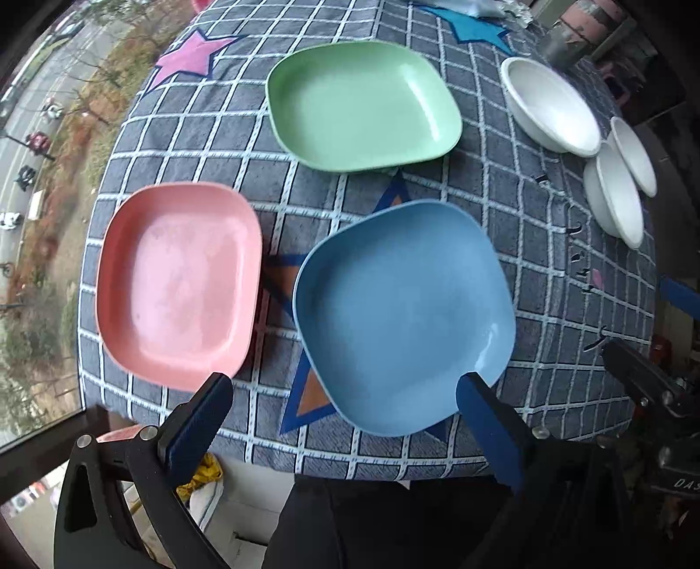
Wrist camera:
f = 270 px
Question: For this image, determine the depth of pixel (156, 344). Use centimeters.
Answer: About 18.7 cm.

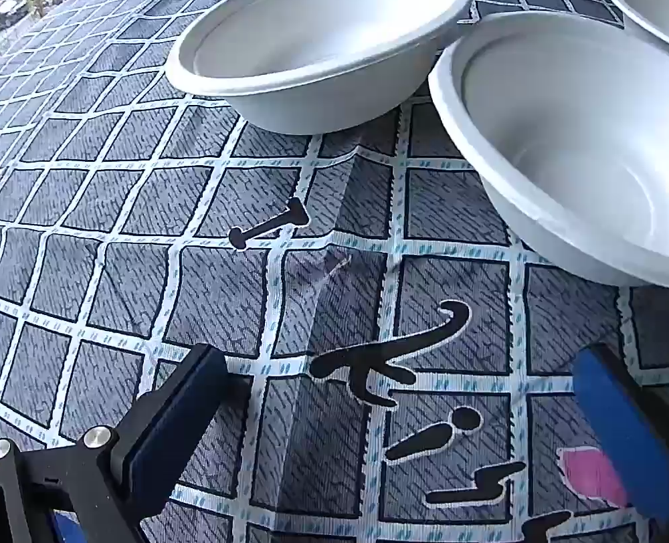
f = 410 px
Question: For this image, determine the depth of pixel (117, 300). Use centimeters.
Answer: About 15.8 cm.

